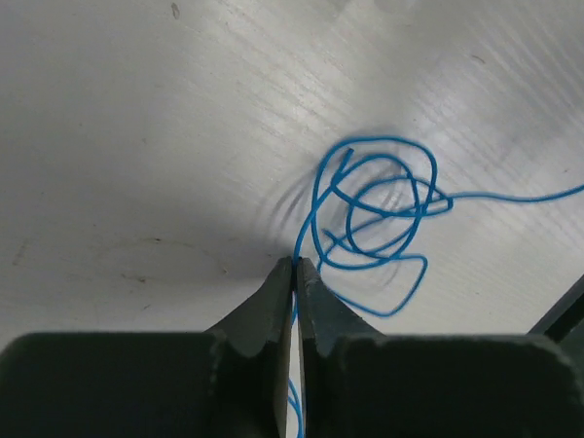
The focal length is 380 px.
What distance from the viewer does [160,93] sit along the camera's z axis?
0.107 m

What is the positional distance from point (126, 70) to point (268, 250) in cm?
7.5

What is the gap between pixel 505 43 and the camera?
133mm

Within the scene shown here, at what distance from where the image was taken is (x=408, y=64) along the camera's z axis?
12.5 cm

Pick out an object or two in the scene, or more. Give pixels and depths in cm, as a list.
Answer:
- coil (427, 204): 15.8 cm

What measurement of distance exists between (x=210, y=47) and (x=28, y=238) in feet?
0.255

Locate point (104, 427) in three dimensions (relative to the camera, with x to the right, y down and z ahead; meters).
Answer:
(-0.014, 0.016, 0.029)

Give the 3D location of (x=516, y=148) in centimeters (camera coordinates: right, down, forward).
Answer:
(9.5, -3.0, 15.8)

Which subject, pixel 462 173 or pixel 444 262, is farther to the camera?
pixel 444 262

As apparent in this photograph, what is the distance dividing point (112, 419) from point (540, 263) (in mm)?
232

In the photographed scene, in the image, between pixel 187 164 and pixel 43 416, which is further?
pixel 187 164

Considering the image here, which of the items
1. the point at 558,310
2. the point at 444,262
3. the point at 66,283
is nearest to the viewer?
the point at 66,283

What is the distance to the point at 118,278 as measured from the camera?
0.426ft

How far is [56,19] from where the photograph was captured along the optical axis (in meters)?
0.092

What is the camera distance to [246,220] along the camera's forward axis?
13.4 cm

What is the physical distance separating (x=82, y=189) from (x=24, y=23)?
4.3 centimetres

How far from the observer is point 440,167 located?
0.150 meters

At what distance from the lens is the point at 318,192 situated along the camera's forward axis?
13.5 cm
